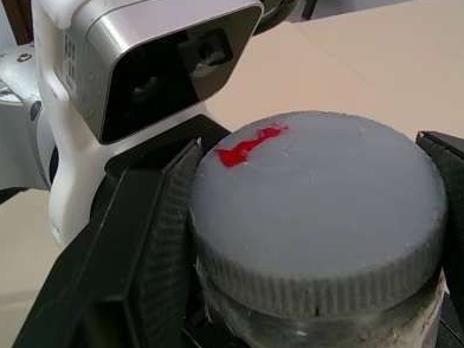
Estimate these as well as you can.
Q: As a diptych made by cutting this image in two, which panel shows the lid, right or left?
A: right
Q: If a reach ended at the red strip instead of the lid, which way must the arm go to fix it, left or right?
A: right
